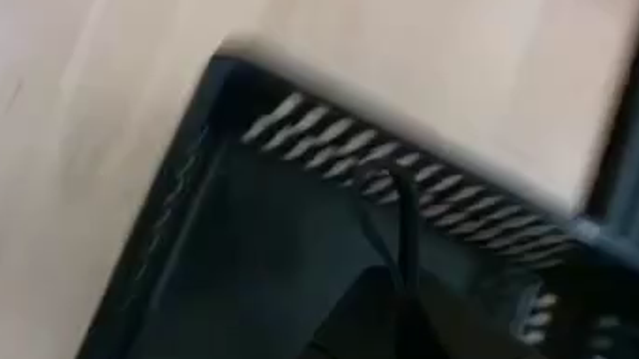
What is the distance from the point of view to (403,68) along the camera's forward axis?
0.213 metres

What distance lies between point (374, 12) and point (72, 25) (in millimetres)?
96

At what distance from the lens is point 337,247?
0.660 ft

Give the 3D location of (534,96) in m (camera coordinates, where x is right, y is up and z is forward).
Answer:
(0.085, 0.033, 0.238)

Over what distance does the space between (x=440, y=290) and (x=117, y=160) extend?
112 millimetres

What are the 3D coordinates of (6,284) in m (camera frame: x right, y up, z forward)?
(-0.083, -0.028, 0.163)

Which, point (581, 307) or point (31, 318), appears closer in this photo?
point (31, 318)

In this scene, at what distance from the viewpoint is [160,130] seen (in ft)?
0.586

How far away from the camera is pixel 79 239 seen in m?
0.170

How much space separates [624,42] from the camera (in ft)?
0.847

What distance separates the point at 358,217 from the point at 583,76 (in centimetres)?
12.0

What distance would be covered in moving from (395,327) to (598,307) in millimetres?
143

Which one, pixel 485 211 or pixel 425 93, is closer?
pixel 485 211

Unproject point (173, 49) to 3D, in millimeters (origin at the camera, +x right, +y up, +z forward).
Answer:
(-43, 38, 180)

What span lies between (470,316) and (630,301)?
0.130m

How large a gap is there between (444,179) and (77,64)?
0.105 m

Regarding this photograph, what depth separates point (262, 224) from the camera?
191mm

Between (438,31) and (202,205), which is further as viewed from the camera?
(438,31)

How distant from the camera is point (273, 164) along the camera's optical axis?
0.192m

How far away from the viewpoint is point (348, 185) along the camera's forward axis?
201mm

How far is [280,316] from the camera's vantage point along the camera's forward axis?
0.194 m
